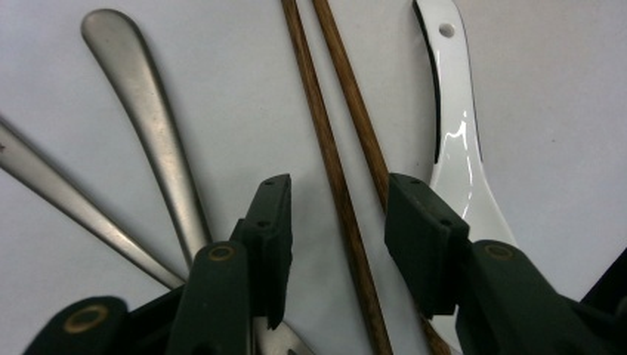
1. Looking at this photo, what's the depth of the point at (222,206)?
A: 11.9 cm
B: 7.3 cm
A
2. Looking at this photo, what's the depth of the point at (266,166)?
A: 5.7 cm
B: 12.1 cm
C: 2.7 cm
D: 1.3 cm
B
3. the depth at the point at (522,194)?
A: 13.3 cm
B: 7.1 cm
A
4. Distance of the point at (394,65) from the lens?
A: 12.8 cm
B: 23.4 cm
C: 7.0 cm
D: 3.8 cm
A
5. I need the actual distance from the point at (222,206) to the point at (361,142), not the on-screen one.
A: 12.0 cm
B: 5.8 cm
B
